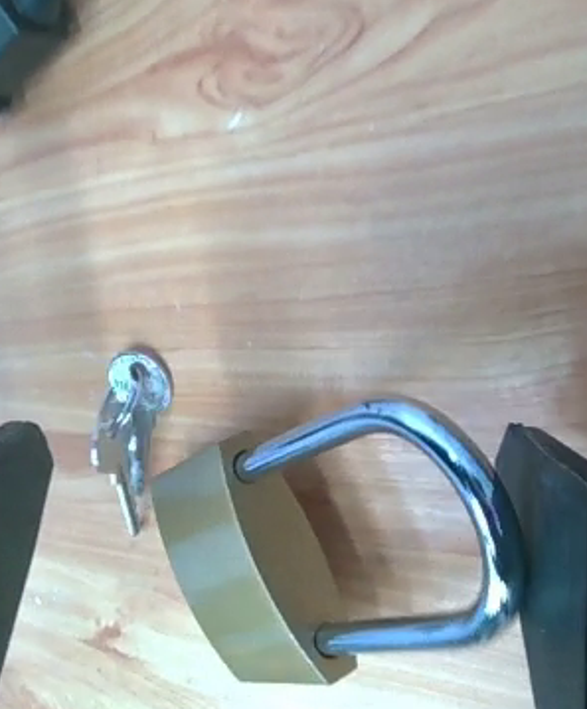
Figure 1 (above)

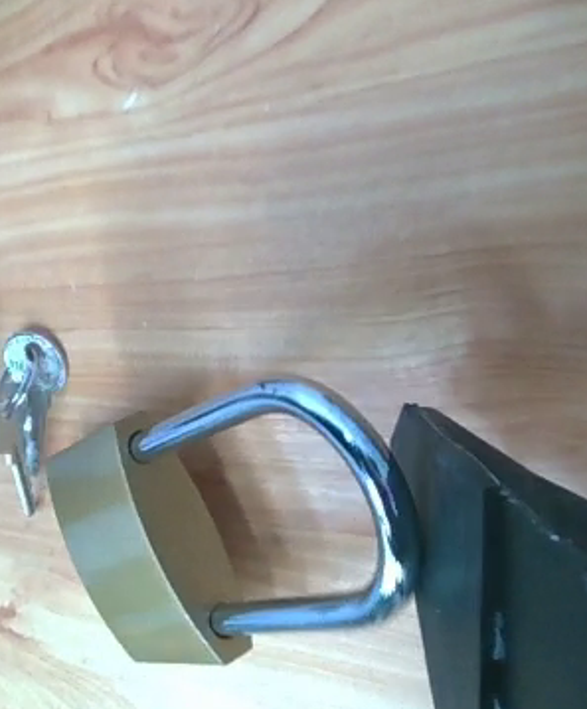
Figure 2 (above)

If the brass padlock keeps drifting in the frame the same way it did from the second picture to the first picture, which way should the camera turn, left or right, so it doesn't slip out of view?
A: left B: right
B: right
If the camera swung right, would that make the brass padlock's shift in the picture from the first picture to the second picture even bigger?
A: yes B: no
A: yes
